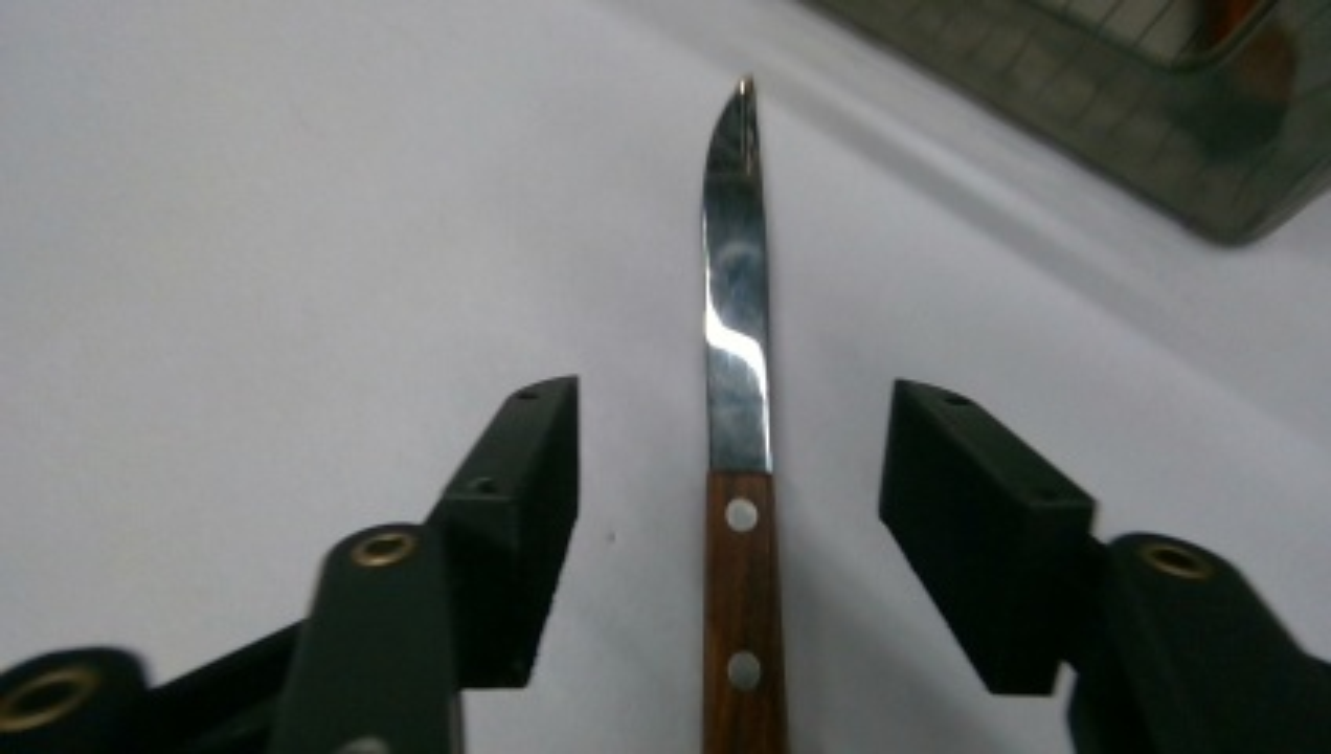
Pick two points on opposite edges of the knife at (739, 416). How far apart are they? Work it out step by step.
Real span ≈ 1.3 cm
Opposite edges: (707, 416), (770, 416)
Apparent span = 770 - 707 = 63 px
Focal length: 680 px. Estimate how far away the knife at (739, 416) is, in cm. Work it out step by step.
Depth = focal length · real span / apparent span = 680 · 1.3 / 63 = 14.0 cm
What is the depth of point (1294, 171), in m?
0.133
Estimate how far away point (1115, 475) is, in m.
0.139
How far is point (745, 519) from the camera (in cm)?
13.5
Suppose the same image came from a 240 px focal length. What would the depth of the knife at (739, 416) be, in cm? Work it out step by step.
Depth = focal length · real span / apparent span = 240 · 1.3 / 63 = 5.0 cm
